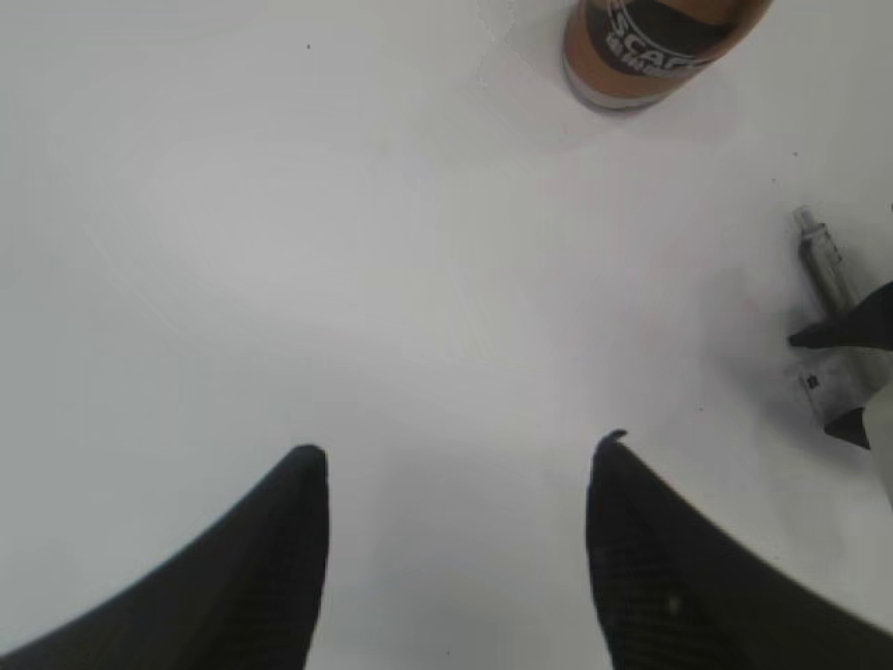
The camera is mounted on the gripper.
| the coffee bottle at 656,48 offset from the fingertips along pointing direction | 17 cm |
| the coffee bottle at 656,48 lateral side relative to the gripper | right |
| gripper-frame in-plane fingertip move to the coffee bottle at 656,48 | right 7 cm, then up 7 cm |
